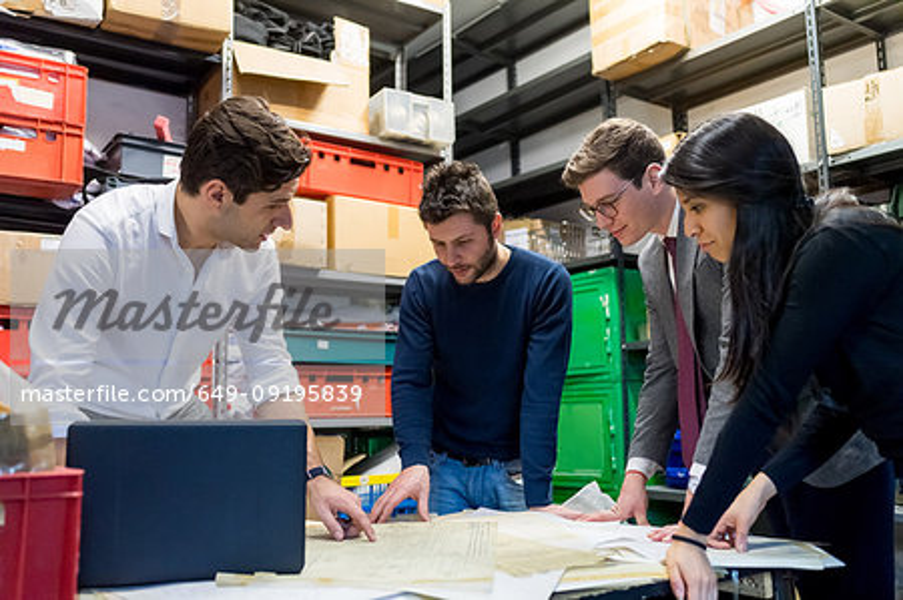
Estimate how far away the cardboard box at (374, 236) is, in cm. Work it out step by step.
Edge pixels: (327, 233), (431, 245)
Physical size ≈ 38.0 cm
Size in the image = √((431 − 327)² + (245 − 233)²) = 105 px
Focal length ≈ 760 px
Depth = focal length × physical size / size in the image = 760 × 38.0 / 105 = 275.0 cm
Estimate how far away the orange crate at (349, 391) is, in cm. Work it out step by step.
Edge pixels: (300, 384), (390, 384)
Physical size ≈ 33.0 cm
Size in the image = 390 − 300 = 90 px
Depth = focal length × physical size / size in the image = 760 × 33.0 / 90 = 278.7 cm
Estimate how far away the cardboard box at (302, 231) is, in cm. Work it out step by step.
Edge pixels: (300, 197), (300, 266)
Physical size ≈ 23.9 cm
Size in the image = 266 − 197 = 69 px
Depth = focal length × physical size / size in the image = 760 × 23.9 / 69 = 263.2 cm
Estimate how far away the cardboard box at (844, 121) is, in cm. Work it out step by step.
Edge pixels: (843, 82), (848, 151)
Physical size ≈ 22.1 cm
Size in the image = √((848 − 843)² + (151 − 82)²) = 69 px
Depth = focal length × physical size / size in the image = 760 × 22.1 / 69 = 243.4 cm
